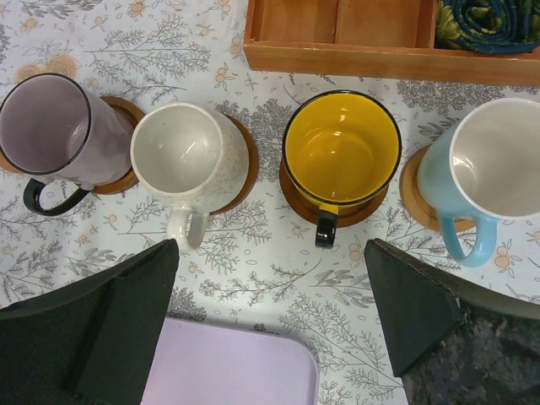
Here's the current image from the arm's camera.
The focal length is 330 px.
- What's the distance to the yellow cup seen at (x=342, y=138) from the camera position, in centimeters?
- 32.8 centimeters from the camera.
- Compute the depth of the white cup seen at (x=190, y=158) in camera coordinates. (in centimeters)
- The depth is 33.7 centimeters.
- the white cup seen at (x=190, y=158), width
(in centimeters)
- Best guess: 9.0 centimeters.
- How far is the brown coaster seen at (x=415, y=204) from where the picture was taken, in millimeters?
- Looks like 321 millimeters.
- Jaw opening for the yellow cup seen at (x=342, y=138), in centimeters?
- About 8.5 centimeters, judging by the image.
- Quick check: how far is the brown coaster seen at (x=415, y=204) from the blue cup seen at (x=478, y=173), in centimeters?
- About 6.3 centimeters apart.
